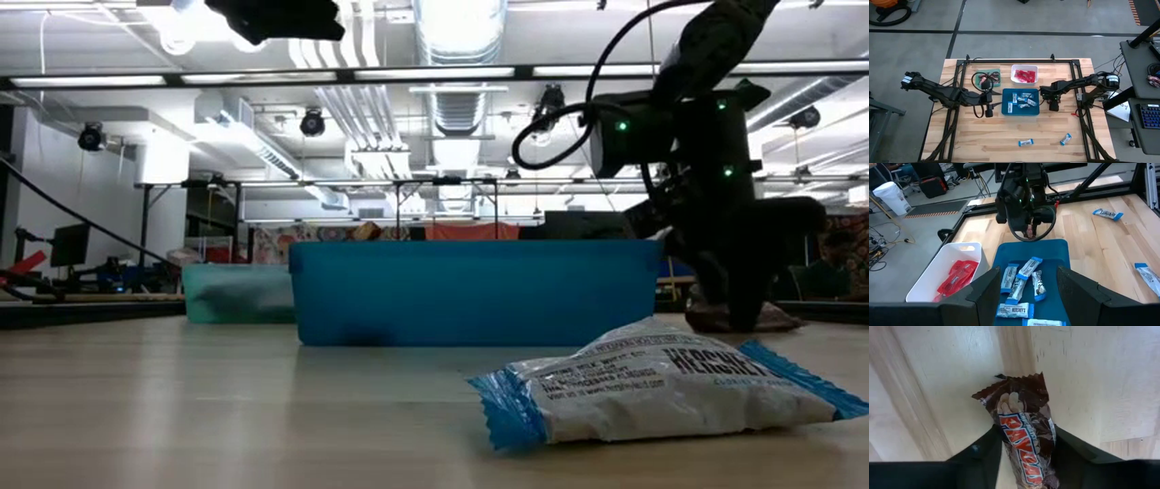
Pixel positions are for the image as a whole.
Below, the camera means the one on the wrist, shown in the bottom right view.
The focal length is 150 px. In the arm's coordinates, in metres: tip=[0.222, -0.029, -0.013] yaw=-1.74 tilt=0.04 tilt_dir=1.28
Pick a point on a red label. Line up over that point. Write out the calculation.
Red label: at (1025, 432)
Where the gripper would land: (1028, 432)
Error right in the image ≈ -0.003 m
Error up in the image ≈ 0.013 m
Image right, in the arm's axes = (cos(yaw), sin(yaw)) = (cos(-1.74), sin(-1.74)) = (-0.168, -0.986)
Image up, in the arm's axes = (-sin(yaw), cos(yaw)) = (0.986, -0.168)
Move = error right × image right + error up × image up = -0.003 × (-0.168, -0.986) + 0.013 × (0.986, -0.168) = (0.013, 0.001) m
New position = tip + move = (0.222, -0.029) + (0.013, 0.001) = (0.235, -0.028) m
Length of the move = √(0.013² + 0.001²) = 0.013 m
Lined up before the move (within 0.02 m)? 0.013 < 0.02, so yes
